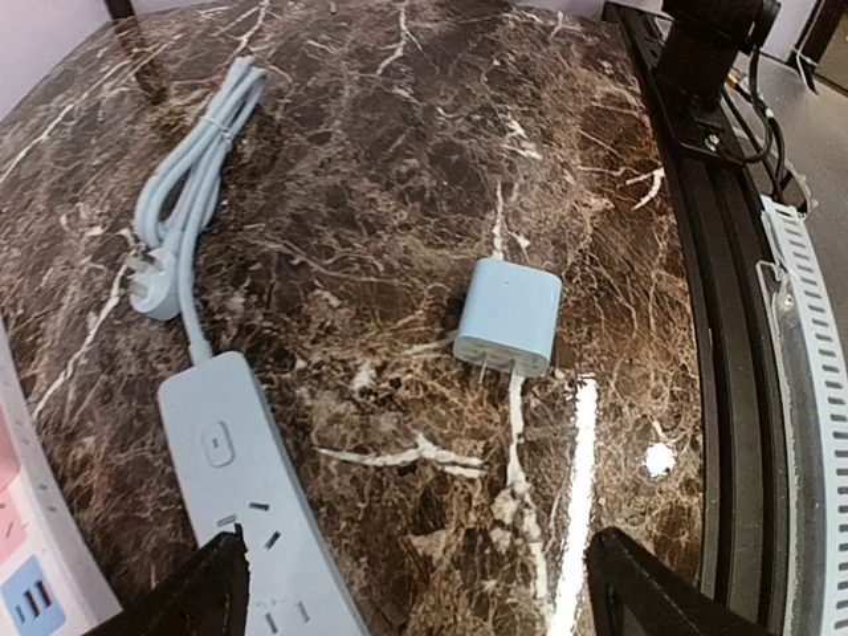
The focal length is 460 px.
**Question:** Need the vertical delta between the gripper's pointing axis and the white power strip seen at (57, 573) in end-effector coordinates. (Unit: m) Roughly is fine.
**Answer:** 0.06 metres down

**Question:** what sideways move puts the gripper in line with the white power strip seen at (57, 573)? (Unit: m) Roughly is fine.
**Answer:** 0.15 metres left

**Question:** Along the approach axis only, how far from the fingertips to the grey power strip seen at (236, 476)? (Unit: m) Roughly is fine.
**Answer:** 0.06 metres

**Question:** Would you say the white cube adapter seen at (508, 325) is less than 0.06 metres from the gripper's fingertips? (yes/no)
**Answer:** no

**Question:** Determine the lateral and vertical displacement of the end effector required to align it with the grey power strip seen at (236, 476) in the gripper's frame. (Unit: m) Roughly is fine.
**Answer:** 0.07 metres left, 0.03 metres down

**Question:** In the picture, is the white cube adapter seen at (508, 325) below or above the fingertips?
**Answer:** above

